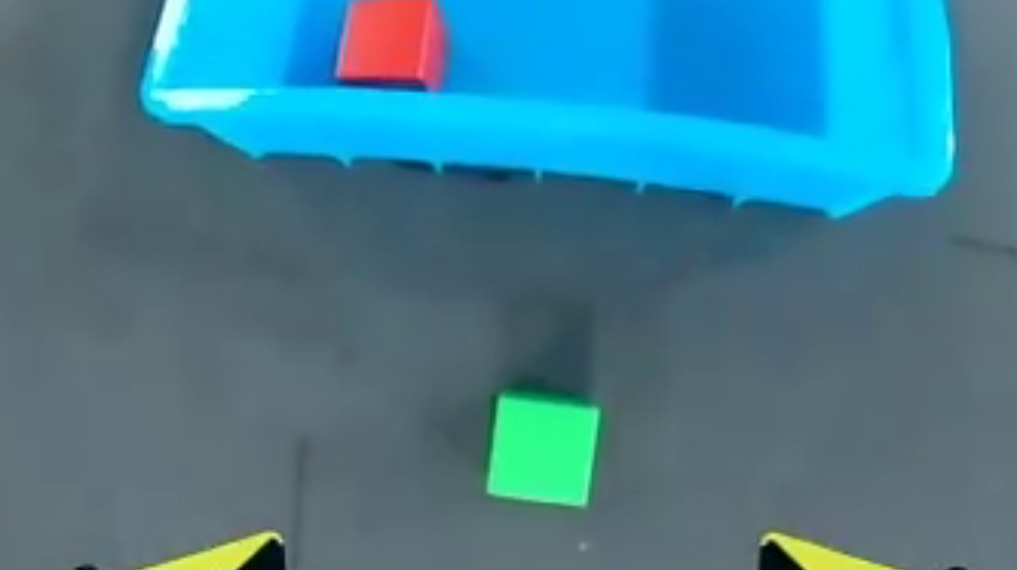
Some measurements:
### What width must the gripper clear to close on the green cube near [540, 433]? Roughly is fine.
around 3 cm

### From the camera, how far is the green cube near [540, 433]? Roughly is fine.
around 19 cm

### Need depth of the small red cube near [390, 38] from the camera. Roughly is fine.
around 19 cm

